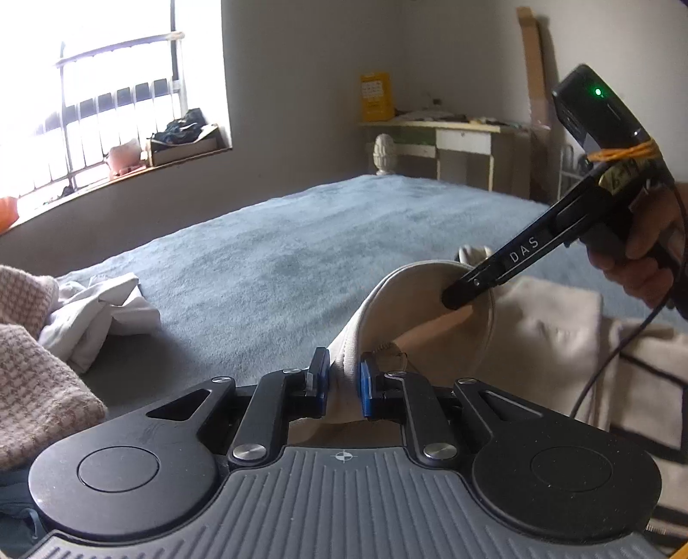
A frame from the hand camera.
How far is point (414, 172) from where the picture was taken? around 155 centimetres
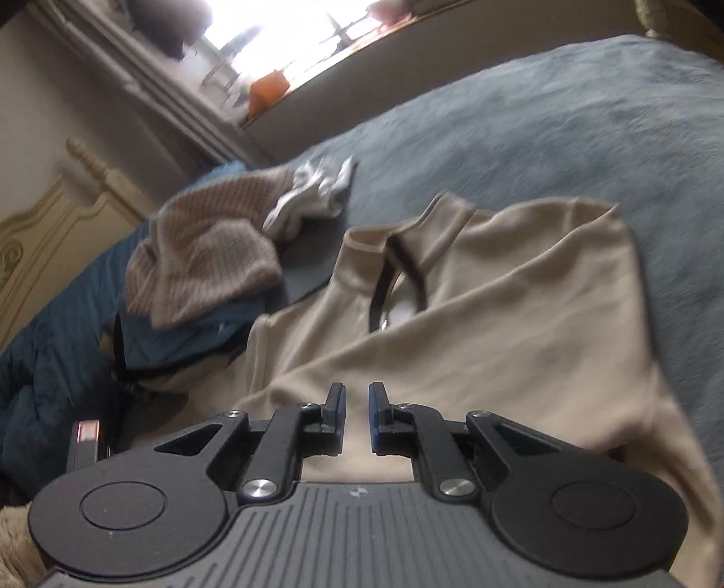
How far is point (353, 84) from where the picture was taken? around 127 centimetres
